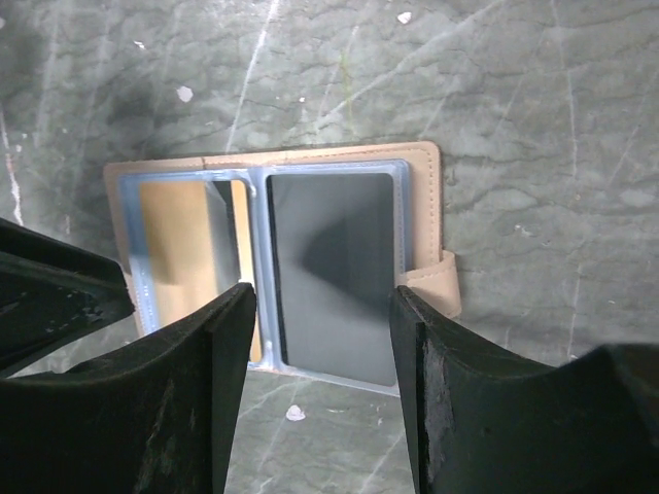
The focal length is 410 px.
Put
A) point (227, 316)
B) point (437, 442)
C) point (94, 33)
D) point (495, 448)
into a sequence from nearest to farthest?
point (495, 448), point (437, 442), point (227, 316), point (94, 33)

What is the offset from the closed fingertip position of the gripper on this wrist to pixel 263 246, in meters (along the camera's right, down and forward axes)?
(-0.029, -0.016, 0.026)

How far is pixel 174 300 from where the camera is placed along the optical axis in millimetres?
195

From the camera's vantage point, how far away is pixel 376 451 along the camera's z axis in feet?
0.63

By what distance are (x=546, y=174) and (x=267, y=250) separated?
0.369ft

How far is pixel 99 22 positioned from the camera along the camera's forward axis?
0.18 m

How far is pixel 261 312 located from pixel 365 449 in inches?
3.32

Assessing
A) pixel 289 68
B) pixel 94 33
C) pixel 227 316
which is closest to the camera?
pixel 227 316

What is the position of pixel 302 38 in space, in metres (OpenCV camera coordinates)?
(-0.014, -0.079, 0.156)

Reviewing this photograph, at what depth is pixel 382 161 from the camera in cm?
15.4

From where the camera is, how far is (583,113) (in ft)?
0.44

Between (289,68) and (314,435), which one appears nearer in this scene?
(289,68)

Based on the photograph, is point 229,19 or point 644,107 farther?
point 229,19

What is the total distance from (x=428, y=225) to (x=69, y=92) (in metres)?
0.18

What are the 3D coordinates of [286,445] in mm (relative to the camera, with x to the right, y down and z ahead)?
(-26, 105, 210)

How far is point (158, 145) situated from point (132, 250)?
5.3cm

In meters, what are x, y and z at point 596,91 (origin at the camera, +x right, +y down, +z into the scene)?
(0.085, -0.050, 0.131)

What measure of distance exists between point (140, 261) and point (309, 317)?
9.0 centimetres

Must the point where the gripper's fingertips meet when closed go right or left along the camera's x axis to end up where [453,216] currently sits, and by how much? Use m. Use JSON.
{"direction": "right", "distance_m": 0.048}

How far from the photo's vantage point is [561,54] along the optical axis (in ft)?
0.43

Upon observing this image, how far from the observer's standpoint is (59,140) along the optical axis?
0.20 metres

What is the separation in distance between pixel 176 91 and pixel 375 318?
0.430 feet

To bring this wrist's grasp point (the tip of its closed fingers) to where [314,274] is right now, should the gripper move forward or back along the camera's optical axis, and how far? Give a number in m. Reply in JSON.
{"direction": "forward", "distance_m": 0.019}

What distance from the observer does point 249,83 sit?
0.17 m

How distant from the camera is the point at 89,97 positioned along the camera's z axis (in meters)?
0.19

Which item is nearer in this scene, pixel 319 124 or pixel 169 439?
pixel 169 439

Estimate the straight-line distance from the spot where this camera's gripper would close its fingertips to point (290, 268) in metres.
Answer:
0.03
